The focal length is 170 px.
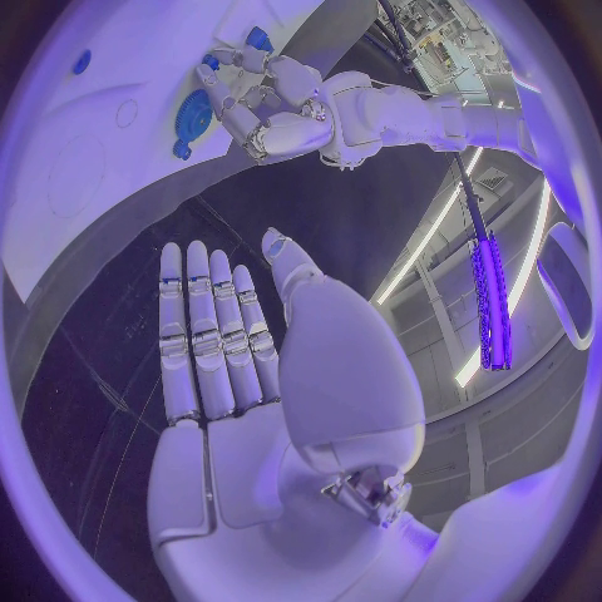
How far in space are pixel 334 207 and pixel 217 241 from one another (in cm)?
60.7

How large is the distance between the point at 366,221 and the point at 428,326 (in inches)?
84.37

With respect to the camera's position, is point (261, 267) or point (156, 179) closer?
point (156, 179)

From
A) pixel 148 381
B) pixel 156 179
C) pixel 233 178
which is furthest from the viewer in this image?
pixel 233 178

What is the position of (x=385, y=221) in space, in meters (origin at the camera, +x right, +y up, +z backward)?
(0.526, 0.368, -0.863)

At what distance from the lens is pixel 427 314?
2.175 metres

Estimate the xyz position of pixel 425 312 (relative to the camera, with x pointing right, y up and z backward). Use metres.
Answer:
(2.059, -0.157, -2.201)

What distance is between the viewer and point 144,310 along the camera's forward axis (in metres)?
0.509

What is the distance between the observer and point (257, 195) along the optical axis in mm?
764

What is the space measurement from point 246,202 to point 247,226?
0.103 meters

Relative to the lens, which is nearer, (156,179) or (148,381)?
(156,179)

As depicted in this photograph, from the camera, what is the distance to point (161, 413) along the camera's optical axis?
0.490 meters

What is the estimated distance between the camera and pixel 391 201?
0.793m

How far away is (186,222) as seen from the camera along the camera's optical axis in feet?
2.105

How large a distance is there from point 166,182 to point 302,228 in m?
0.740

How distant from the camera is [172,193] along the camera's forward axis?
0.225m

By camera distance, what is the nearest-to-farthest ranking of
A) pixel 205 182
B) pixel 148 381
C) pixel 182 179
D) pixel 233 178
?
pixel 182 179 → pixel 205 182 → pixel 148 381 → pixel 233 178

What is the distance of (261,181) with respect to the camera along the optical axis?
72.7cm

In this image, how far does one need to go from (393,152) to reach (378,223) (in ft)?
1.098

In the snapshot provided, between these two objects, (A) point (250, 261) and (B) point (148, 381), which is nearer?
(B) point (148, 381)

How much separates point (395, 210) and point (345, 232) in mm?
323

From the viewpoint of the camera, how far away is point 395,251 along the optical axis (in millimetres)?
987

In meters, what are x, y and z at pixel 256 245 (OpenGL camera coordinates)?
(-0.214, 0.246, -0.907)
